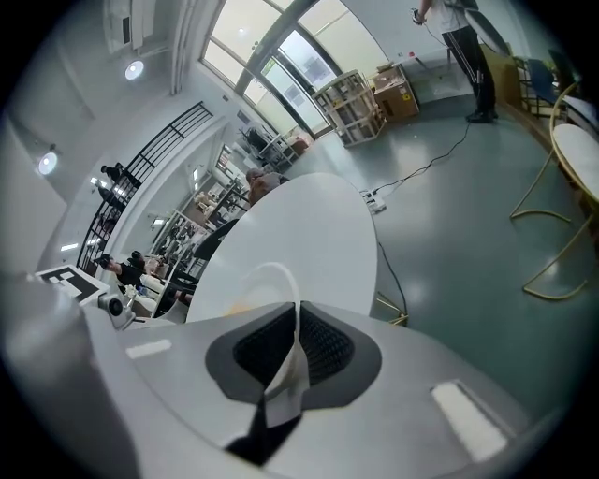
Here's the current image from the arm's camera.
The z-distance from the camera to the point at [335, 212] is 14.1 cm.
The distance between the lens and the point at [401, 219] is 77.5 cm.
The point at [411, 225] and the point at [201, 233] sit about 526.4 cm from each other.
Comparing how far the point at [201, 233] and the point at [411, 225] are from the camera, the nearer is the point at [411, 225].
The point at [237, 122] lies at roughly 383.1 cm from the camera.
